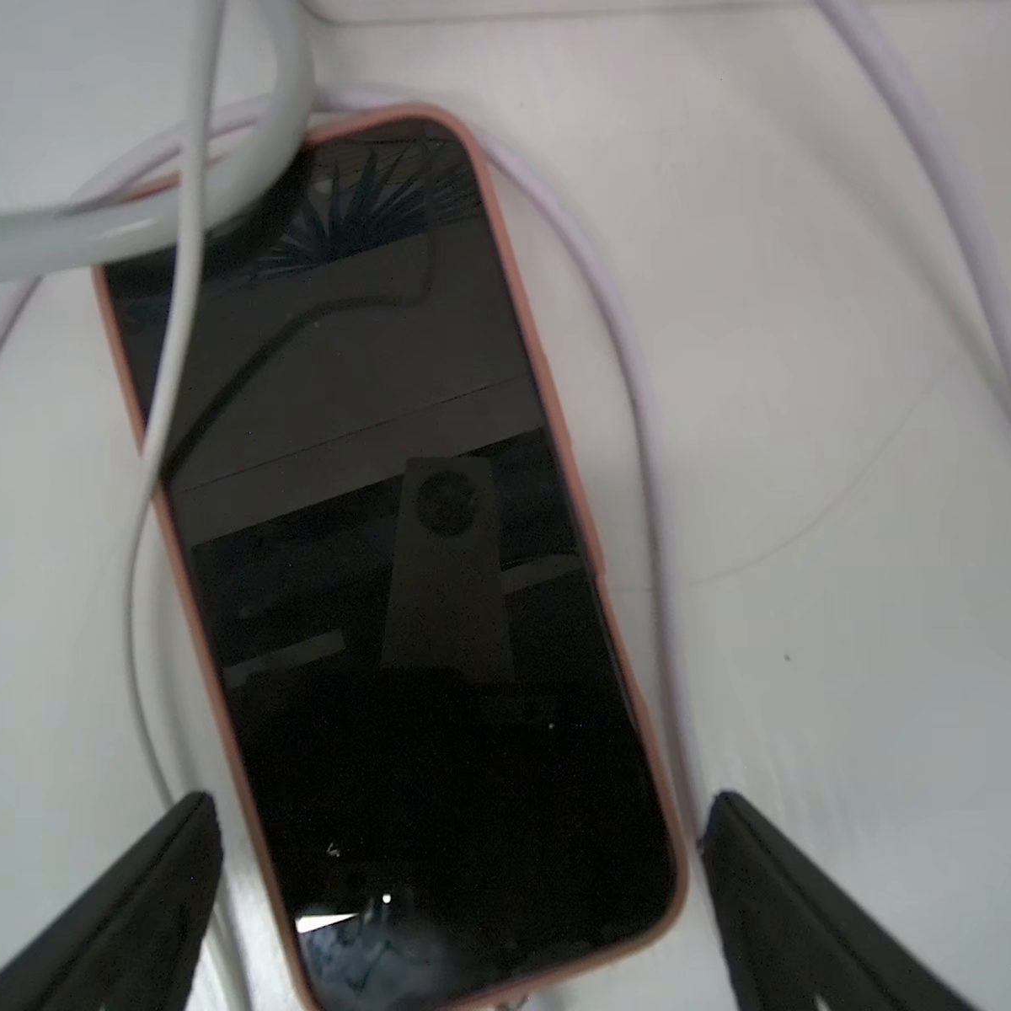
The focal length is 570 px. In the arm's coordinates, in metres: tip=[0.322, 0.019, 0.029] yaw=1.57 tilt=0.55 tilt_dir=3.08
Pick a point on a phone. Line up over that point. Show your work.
Phone: at (436, 728)
Going straight down, the gripper lands at: (462, 806)
Error right in the picture: about -0.005 m
Error up in the picture: about 0.013 m
Picture right, in the arm's axes = (cos(yaw), sin(yaw)) = (cos(1.57), sin(1.57)) = (0.001, 1.000)
Picture up, in the arm's axes = (-sin(yaw), cos(yaw)) = (-1.000, 0.001)
Move = error right * picture right + error up * picture up = -0.005 * (0.001, 1.000) + 0.013 * (-1.000, 0.001) = (-0.013, -0.005) m
Target = tip + move = (0.322, 0.019) + (-0.013, -0.005) = (0.309, 0.014) m
Length of the move = sqrt((-0.013)^2 + (-0.005)^2) = 0.014 m
Lined up to begin with (within 0.02 m)? 0.014 < 0.02, so yes
